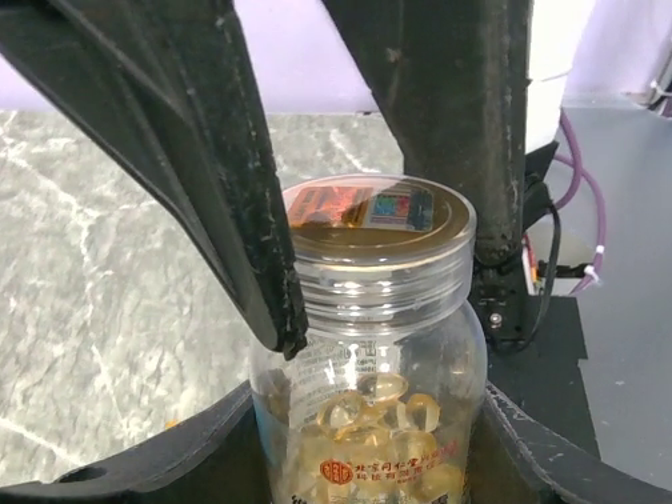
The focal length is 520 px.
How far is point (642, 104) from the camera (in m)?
0.65
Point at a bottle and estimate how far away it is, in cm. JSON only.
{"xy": [366, 419], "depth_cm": 9.6}
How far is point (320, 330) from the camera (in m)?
0.09
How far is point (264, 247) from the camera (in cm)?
7.5
